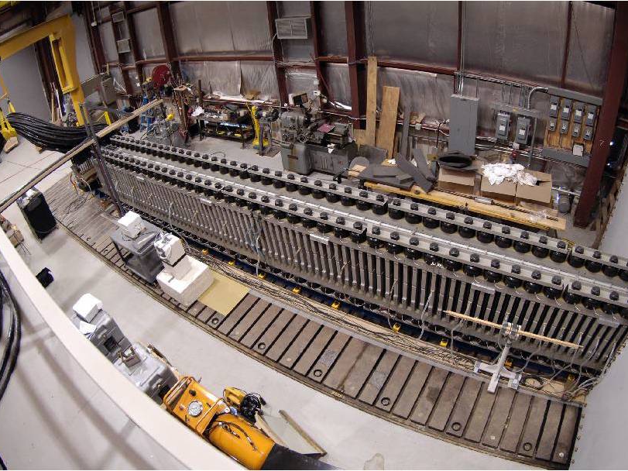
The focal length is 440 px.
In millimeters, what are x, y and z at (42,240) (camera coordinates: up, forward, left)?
(-89, 7964, 4808)

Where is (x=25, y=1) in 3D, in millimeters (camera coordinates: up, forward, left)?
(5527, 10627, 6815)

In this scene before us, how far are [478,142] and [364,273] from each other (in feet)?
14.7

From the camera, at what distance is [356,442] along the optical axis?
4401 mm

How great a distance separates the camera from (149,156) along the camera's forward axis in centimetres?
749

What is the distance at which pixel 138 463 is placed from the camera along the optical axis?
2187 mm

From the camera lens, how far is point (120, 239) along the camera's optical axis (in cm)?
617

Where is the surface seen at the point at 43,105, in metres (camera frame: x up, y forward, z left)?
(4.43, 15.32, 9.22)

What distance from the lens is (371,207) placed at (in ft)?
18.2

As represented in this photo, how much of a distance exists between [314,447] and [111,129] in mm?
6645

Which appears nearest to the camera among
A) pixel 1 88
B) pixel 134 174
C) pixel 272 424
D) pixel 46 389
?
pixel 46 389

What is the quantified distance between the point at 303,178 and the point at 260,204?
0.69m

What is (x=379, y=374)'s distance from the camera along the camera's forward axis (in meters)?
4.88

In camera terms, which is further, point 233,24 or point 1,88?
point 1,88

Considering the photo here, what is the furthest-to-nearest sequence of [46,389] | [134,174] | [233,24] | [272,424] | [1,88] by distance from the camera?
[1,88], [233,24], [134,174], [272,424], [46,389]

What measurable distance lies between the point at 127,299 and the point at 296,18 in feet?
21.7

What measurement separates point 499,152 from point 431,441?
18.9 feet

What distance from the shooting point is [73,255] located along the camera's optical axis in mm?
7522

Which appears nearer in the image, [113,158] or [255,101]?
[113,158]

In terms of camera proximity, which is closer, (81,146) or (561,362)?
(561,362)

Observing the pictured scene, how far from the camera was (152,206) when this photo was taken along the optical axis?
7.76 m

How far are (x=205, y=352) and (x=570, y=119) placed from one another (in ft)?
21.8

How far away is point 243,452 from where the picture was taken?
3546mm
